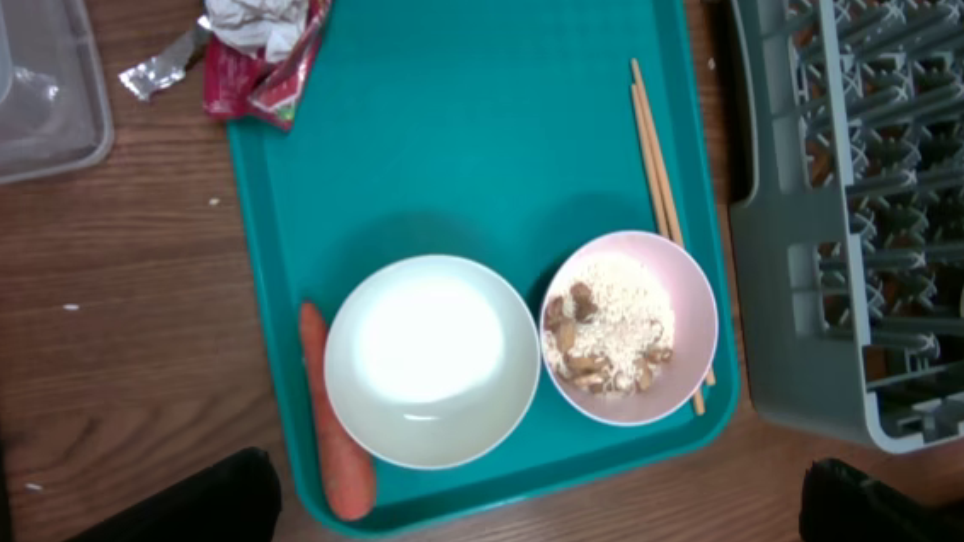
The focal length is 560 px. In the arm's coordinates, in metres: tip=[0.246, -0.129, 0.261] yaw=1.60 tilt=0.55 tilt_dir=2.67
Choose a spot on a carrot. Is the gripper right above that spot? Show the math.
Carrot: at (348, 479)
Where the gripper would land: (420, 347)
Error right in the image: about -0.041 m
Error up in the image: about -0.074 m
Image right, in the arm's axes = (cos(yaw), sin(yaw)) = (cos(1.60), sin(1.60)) = (-0.029, 1.000)
Image up, in the arm's axes = (-sin(yaw), cos(yaw)) = (-1.000, -0.029)
Move = error right * image right + error up * image up = -0.041 * (-0.029, 1.000) + (-0.074) * (-1.000, -0.029) = (0.075, -0.039) m
New position = tip + move = (0.246, -0.129) + (0.075, -0.039) = (0.321, -0.168) m
Length of the move = sqrt(0.075^2 + (-0.039)^2) = 0.085 m
Lined up (within 0.02 m)? 0.085 >= 0.02, so no
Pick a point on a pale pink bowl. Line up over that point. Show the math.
Pale pink bowl: at (636, 409)
Where the gripper would land: (420, 347)
Error right in the image: about 0.135 m
Error up in the image: about -0.039 m
Image right, in the arm's axes = (cos(yaw), sin(yaw)) = (cos(1.60), sin(1.60)) = (-0.029, 1.000)
Image up, in the arm's axes = (-sin(yaw), cos(yaw)) = (-1.000, -0.029)
Move = error right * image right + error up * image up = 0.135 * (-0.029, 1.000) + (-0.039) * (-1.000, -0.029) = (0.035, 0.136) m
New position = tip + move = (0.246, -0.129) + (0.035, 0.136) = (0.281, 0.007) m
Length of the move = sqrt(0.035^2 + 0.136^2) = 0.140 m
Lined up before the move (within 0.02 m)? 0.140 >= 0.02, so no
